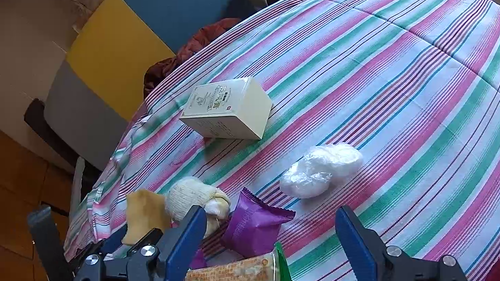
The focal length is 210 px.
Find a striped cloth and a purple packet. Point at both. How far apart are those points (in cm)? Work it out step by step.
Striped cloth: pixel (402, 65), depth ~ 19.1 cm
Purple packet: pixel (250, 234), depth ~ 16.1 cm
Offset in the image plane ~ 23.1 cm
Depth offset = 19.1 - 16.1 = 3.0 cm
Straight-line distance = sqrt(offset in the image plane**2 + depth offset**2) = sqrt(23.1**2 + 3.0**2) = 23.3 cm
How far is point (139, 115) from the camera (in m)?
0.404
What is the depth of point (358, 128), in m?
0.187
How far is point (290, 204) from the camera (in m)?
0.186
